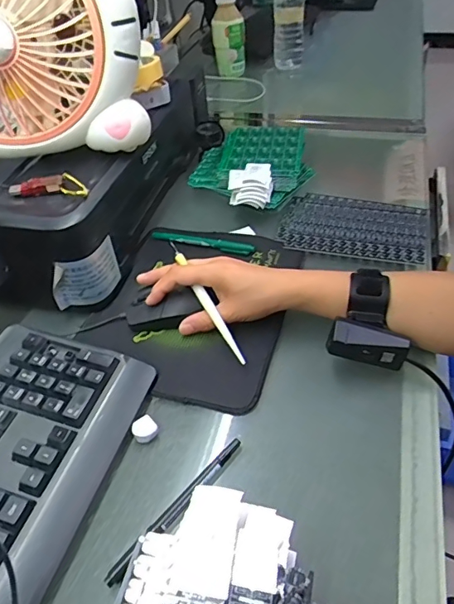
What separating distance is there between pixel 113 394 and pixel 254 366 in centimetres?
13.2

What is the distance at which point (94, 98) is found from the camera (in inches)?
18.93

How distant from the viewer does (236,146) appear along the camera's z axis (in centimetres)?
68.2

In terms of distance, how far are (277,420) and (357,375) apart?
8.7 centimetres

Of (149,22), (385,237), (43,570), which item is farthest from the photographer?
(149,22)

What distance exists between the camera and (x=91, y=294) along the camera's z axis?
1.662 feet

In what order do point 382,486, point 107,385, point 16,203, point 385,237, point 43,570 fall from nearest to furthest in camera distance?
point 43,570
point 382,486
point 107,385
point 16,203
point 385,237

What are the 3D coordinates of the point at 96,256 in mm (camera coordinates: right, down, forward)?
(-136, -47, 493)

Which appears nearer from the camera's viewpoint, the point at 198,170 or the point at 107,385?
the point at 107,385

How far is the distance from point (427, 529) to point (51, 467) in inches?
11.24

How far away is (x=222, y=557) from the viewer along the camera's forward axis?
26.7 centimetres

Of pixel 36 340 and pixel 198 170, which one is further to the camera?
pixel 198 170

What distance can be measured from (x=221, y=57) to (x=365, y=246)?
0.636 meters

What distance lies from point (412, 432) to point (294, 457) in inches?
4.06

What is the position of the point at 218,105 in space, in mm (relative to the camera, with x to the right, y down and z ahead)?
(-17, -393, 941)

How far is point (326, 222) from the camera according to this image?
1.969 ft

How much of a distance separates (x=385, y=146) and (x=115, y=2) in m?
0.472

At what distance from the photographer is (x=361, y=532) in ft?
1.128

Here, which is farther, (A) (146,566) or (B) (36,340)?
(B) (36,340)

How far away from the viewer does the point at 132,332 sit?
19.46 inches

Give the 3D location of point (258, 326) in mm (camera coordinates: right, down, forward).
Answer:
(32, 24, 471)

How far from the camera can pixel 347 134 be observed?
775 millimetres

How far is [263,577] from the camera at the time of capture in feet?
0.856
